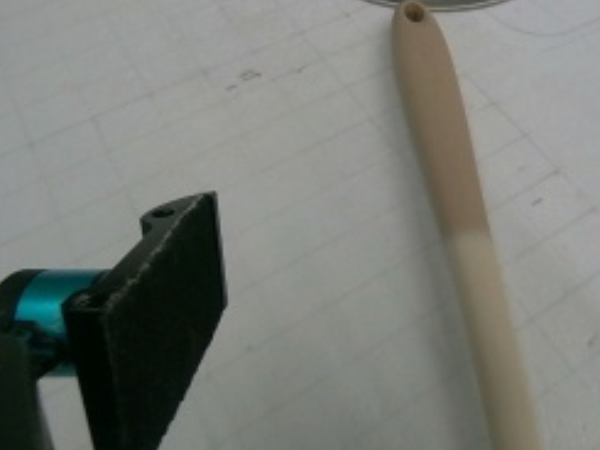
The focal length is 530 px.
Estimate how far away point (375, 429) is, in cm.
15.4
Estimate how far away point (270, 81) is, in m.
0.223
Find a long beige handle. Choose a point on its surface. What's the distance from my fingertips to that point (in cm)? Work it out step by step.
Where the fingertips would meet: at (409, 233), depth ≈ 11.2 cm
Long beige handle: at (427, 77), depth ≈ 21.2 cm
Forward = object depth - fingertip depth = 21.2 - 11.2 = 10.0 cm
Right of the fingertips ≈ 1.5 cm
Down from the fingertips ≈ -5.6 cm
Straight-line distance = √(forward² + right² + down²) = √(10.0² + 1.5² + (-5.6)²) = 11.6 cm
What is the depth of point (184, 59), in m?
0.228
